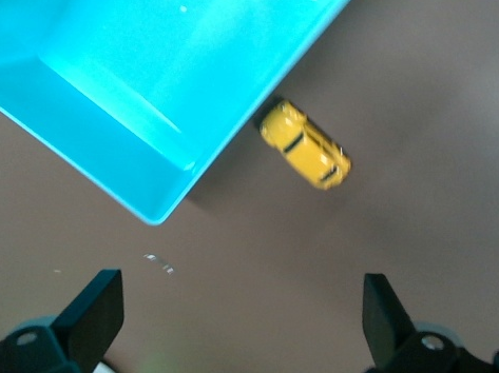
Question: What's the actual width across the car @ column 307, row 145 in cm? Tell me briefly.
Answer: Maybe 5.0 cm.

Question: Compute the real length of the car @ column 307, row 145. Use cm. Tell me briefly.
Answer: About 10.9 cm.

